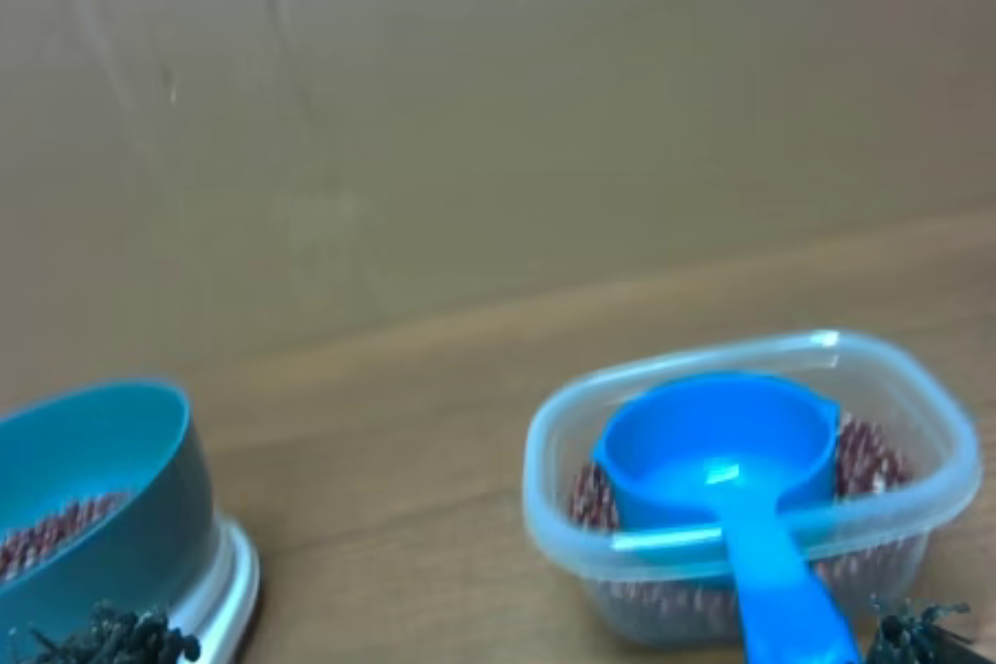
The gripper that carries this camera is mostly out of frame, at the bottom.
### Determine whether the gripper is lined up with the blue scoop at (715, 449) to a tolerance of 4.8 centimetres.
No

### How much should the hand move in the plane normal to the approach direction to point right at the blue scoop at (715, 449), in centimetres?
Right: 8.4 centimetres, then down: 8.1 centimetres

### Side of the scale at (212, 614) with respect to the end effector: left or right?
Left

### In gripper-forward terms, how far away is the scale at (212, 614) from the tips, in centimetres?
About 17.8 centimetres

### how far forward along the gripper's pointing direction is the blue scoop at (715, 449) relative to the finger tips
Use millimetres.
About 202 millimetres

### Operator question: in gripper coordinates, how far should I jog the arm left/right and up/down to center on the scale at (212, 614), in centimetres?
Left: 14.1 centimetres, then down: 15.4 centimetres

